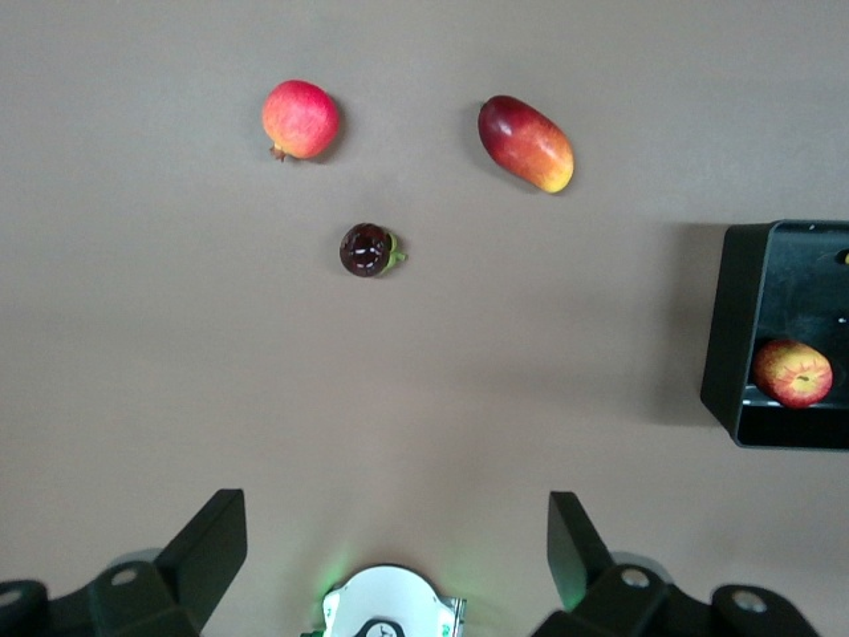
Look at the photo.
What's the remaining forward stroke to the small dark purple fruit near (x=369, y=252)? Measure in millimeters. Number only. 423
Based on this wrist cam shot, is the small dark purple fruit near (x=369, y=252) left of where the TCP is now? Yes
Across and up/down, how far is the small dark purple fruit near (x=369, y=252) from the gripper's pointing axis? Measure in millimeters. left: 57 and up: 105
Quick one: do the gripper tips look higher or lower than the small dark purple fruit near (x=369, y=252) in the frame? Lower
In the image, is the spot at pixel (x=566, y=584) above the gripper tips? No
